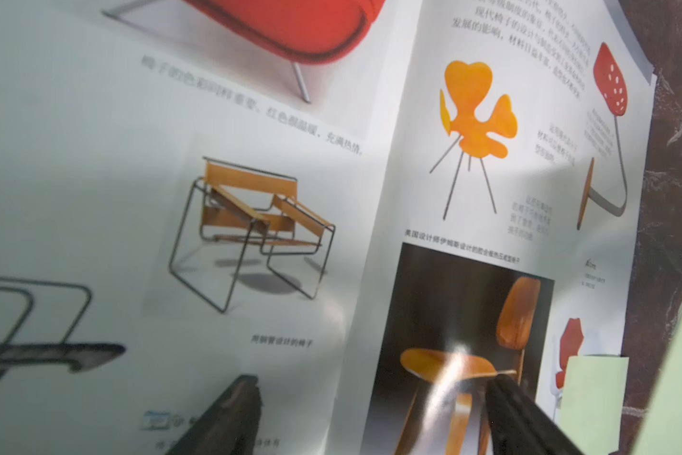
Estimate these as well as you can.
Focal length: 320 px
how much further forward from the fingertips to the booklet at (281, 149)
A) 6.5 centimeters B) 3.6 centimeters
B) 3.6 centimeters
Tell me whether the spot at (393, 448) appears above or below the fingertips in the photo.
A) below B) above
A) below
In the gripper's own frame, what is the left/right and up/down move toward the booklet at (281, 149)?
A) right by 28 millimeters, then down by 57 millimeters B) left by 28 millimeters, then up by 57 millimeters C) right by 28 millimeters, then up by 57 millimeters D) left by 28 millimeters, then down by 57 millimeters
B) left by 28 millimeters, then up by 57 millimeters
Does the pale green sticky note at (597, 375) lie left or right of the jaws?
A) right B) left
A) right
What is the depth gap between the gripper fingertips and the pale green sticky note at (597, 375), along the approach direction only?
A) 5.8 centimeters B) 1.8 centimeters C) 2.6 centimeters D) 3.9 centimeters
A) 5.8 centimeters
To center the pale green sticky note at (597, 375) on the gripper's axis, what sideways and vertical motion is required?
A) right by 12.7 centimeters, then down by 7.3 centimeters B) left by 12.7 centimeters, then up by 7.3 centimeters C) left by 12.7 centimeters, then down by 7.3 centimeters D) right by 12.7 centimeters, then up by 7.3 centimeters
A) right by 12.7 centimeters, then down by 7.3 centimeters
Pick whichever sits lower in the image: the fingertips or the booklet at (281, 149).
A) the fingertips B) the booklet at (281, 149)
A) the fingertips
